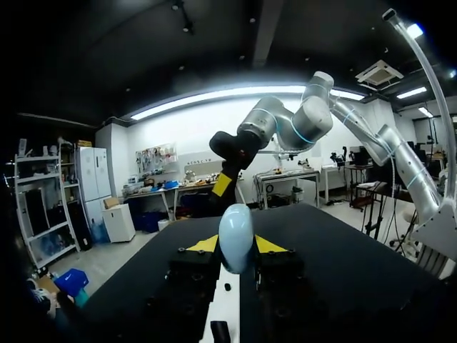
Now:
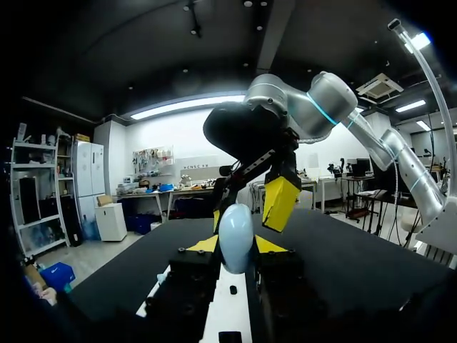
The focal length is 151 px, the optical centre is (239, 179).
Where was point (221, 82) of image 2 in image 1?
[219, 76]
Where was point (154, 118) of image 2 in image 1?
[154, 117]
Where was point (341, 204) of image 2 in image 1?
[345, 193]
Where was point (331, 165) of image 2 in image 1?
[334, 154]
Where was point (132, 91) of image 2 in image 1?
[130, 92]
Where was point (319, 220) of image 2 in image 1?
[317, 218]
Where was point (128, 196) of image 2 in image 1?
[134, 196]
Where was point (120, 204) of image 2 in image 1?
[126, 205]
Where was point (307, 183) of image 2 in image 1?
[310, 173]
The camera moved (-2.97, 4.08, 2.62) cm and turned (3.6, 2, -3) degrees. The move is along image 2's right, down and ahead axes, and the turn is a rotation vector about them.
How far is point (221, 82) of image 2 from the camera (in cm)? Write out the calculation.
In image 1: (219, 76)
Lens distortion: too large to triangulate
Depth ~ 263.0 cm
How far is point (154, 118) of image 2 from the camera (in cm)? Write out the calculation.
In image 1: (154, 117)
Lens distortion: too large to triangulate
Depth ~ 305.2 cm
